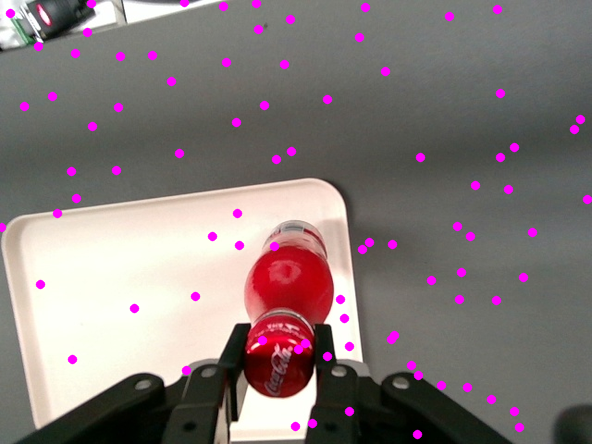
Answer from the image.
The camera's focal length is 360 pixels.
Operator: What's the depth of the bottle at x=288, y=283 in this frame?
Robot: 6.6 in
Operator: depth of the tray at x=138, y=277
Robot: 14.8 in
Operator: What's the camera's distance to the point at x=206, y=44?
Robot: 13.8 in
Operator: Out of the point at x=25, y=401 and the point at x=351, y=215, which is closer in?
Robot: the point at x=351, y=215
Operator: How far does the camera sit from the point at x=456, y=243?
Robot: 13.4 in
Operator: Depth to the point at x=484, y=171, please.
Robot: 13.0 in
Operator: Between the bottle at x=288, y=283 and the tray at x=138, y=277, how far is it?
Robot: 10.6 in
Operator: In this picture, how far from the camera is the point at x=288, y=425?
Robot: 14.6 in
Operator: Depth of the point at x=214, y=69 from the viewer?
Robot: 13.8 in
